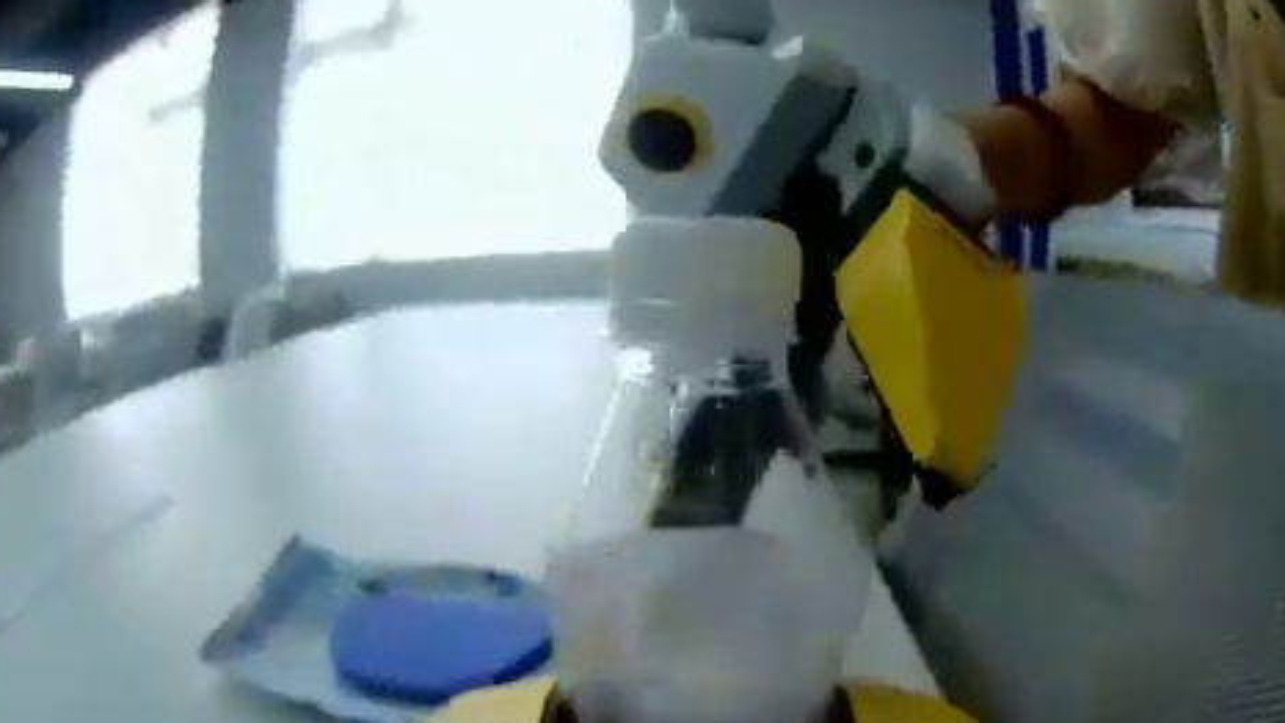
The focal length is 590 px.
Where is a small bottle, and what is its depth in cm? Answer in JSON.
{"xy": [710, 569], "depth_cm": 8.2}
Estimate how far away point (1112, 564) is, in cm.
18.6
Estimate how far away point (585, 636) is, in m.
0.09
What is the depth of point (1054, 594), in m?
0.21
